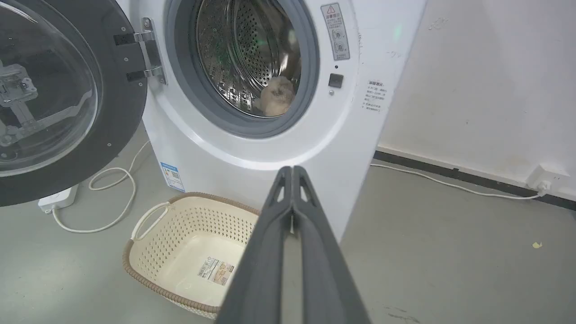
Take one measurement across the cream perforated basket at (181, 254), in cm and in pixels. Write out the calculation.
True size ≈ 25.2 cm
Edge pixels: (164, 297), (207, 194)
Apparent size = √((207 − 164)² + (297 − 194)²) = 112 px
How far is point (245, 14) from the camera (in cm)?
72.9
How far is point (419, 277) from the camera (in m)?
0.593
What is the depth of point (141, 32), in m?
0.460
